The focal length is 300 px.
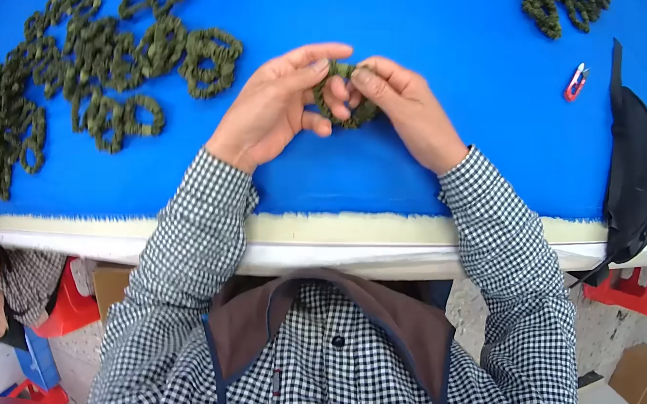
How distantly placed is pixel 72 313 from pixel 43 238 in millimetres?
636

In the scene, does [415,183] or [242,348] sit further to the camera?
[415,183]

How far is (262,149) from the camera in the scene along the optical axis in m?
0.258

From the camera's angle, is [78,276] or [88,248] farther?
[78,276]

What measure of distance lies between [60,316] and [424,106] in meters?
1.183

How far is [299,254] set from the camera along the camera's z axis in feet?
1.062

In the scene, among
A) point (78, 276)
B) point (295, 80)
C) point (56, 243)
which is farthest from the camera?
point (78, 276)

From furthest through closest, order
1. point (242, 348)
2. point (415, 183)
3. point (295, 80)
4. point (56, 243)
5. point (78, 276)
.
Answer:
1. point (78, 276)
2. point (56, 243)
3. point (415, 183)
4. point (295, 80)
5. point (242, 348)

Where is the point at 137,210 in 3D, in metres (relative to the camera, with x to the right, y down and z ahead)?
(-0.243, 0.008, 0.336)

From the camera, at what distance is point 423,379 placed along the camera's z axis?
0.203 metres

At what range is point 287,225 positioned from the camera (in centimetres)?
32.3

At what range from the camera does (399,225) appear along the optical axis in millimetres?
319

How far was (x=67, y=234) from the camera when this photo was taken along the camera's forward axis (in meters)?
0.338

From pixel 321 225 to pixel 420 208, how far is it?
111mm

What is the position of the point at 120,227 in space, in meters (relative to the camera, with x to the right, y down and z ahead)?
(-0.270, 0.030, 0.331)

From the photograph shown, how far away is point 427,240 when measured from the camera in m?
0.319

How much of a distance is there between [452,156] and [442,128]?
2.6cm

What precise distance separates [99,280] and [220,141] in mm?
958

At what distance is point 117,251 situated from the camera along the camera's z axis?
0.335 meters

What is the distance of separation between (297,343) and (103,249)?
314 millimetres

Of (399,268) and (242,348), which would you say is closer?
(242,348)

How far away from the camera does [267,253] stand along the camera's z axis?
326 mm

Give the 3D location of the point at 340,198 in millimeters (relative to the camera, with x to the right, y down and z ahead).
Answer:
(19, -4, 319)
